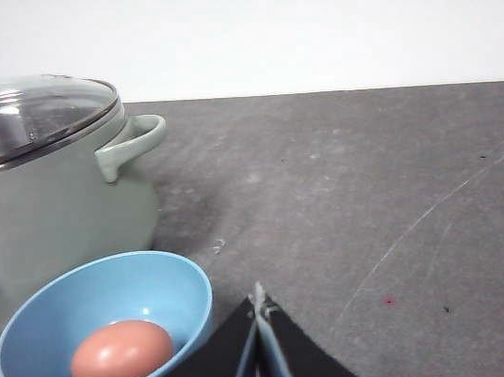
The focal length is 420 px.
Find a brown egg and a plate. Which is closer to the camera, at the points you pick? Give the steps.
Brown egg: at (121, 353), depth ≈ 24.3 cm
Plate: at (63, 311), depth ≈ 27.5 cm
Depths: 24.3 < 27.5
Answer: brown egg
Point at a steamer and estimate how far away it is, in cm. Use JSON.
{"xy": [43, 207], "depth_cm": 26.6}
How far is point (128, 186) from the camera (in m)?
0.319
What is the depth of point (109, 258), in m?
0.288
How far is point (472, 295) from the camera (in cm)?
29.5
